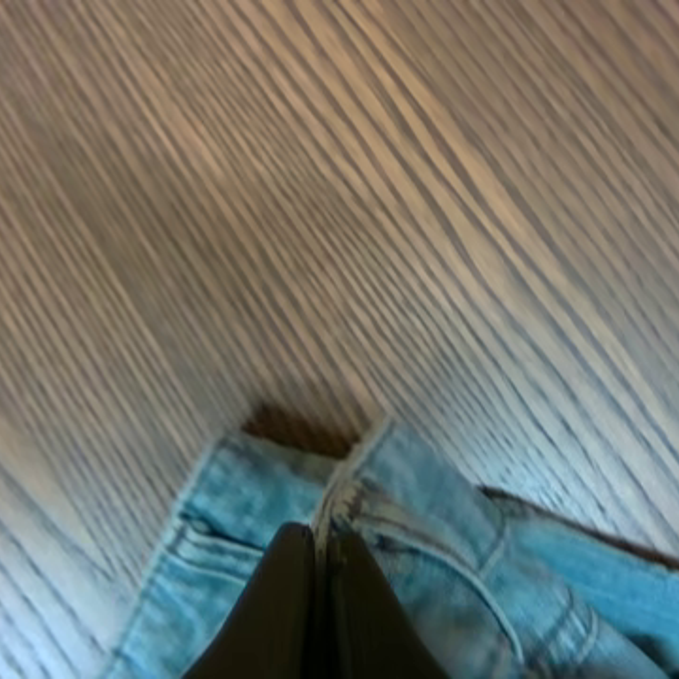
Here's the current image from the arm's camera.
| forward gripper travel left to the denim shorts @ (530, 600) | 5 centimetres |
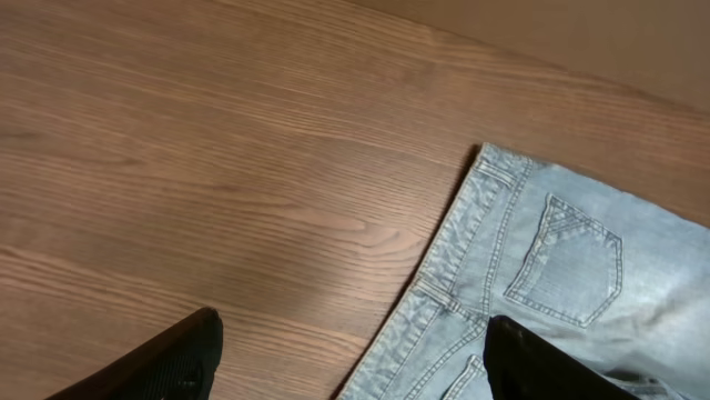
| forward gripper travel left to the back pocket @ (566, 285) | 26 centimetres |
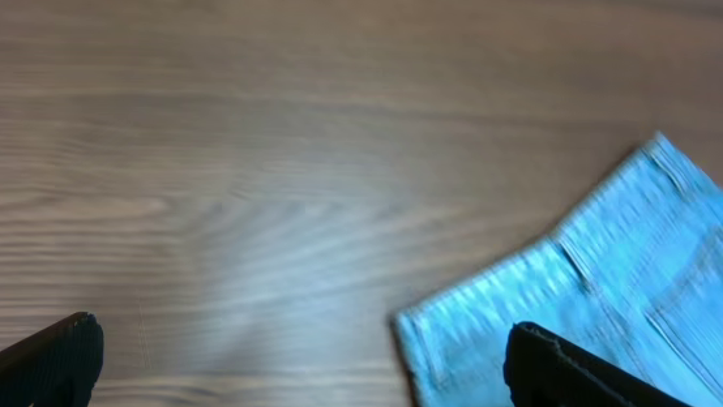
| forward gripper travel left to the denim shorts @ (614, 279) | 22 centimetres |
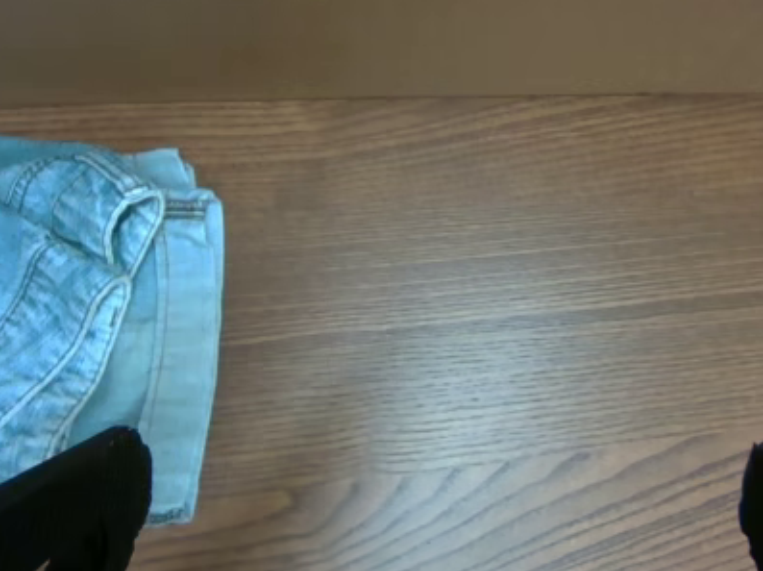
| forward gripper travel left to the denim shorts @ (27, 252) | 22 centimetres |
